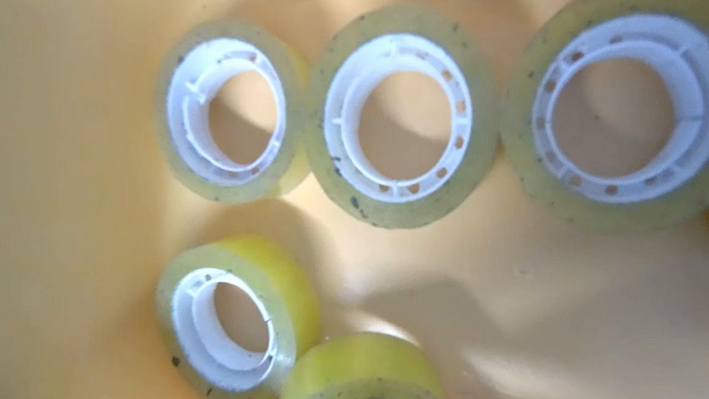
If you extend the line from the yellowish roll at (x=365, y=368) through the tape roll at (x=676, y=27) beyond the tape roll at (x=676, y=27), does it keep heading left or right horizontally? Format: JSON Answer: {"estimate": "right"}
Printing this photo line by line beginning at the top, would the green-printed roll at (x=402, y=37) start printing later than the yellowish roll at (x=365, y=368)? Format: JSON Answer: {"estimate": "no"}
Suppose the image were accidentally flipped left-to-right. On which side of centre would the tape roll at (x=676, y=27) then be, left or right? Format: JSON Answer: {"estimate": "left"}
